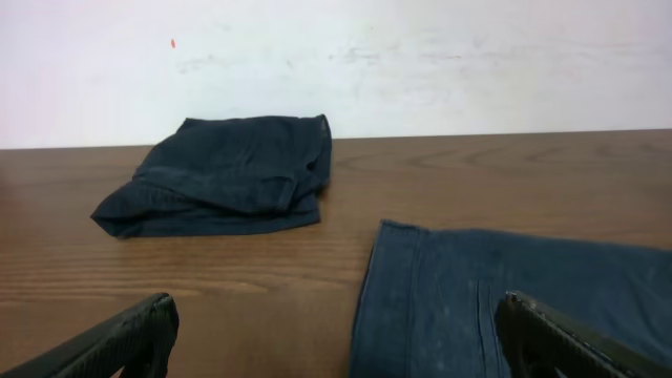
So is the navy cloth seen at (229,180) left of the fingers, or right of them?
I'd say left.
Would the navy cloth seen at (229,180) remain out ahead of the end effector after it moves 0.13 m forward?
Yep
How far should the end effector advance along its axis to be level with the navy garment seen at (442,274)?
Around 0.183 m to go.
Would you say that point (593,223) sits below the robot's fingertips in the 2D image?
Nope.
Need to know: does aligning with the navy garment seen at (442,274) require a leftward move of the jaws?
Nope
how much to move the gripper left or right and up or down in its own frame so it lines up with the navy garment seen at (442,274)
Go 0.098 m right and 0.141 m down.
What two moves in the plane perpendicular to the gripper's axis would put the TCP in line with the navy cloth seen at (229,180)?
Shift 0.122 m left and 0.086 m down.
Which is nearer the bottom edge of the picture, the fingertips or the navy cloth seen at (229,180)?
The fingertips are closer to the bottom edge than the navy cloth seen at (229,180).
